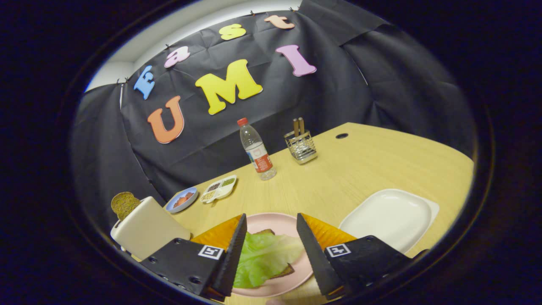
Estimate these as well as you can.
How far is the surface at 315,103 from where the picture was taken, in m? Close to 0.768 meters.
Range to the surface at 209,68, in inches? About 24.7 inches.
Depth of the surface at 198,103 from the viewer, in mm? It's about 685 millimeters away.
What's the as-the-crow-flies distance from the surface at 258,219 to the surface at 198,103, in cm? About 80.2 centimeters, straight-line.
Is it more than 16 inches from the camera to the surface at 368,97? Yes.
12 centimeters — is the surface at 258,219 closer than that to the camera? No.
